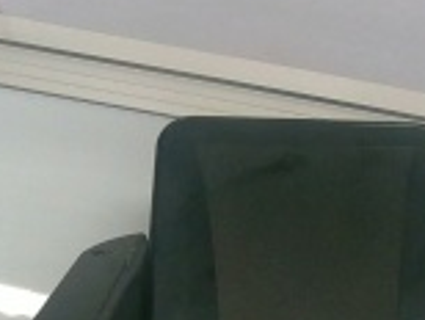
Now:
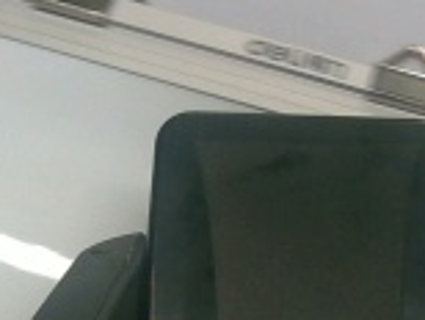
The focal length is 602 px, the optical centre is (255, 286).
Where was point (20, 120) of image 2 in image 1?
out of view
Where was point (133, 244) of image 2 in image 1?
on the gripper
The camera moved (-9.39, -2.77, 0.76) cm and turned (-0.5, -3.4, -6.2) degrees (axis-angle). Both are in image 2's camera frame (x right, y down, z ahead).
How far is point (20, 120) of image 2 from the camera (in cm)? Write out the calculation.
Match in image 1: out of view, so can't triangulate
Depth ≈ 13.1 cm
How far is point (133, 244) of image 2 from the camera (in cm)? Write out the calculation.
Match in image 1: it moves with the camera, so can't triangulate
Depth ≈ 9.8 cm
